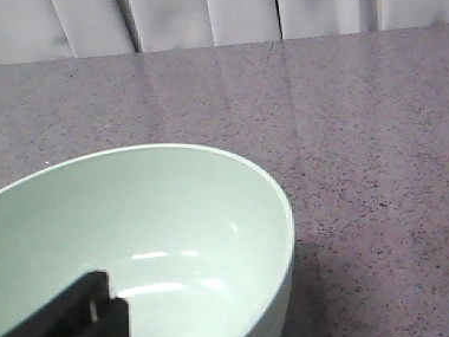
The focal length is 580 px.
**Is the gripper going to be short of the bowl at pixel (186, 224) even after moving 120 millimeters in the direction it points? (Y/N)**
Y

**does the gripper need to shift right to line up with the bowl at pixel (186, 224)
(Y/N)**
N

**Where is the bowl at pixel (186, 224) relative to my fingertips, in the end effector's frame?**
left by 72 millimeters, down by 103 millimeters and forward by 229 millimeters

